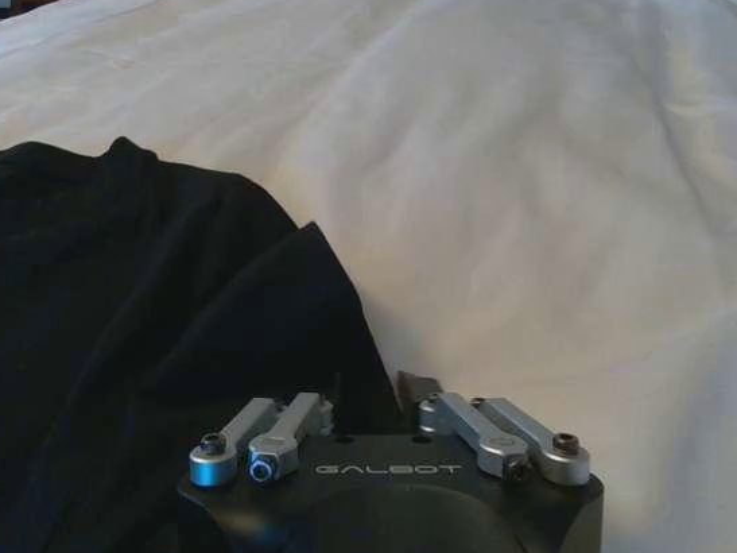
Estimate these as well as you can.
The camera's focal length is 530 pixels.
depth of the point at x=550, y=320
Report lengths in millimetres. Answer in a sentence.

Seen from the camera, the point at x=550, y=320 lies at a depth of 234mm.

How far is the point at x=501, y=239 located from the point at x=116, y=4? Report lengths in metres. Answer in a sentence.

In the real scene, the point at x=501, y=239 and the point at x=116, y=4 are separated by 0.795m, point to point.

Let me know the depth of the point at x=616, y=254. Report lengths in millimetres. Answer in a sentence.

The point at x=616, y=254 has a depth from the camera of 265mm.

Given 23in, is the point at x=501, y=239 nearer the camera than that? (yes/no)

Yes.

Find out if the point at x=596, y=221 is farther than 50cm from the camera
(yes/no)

No.

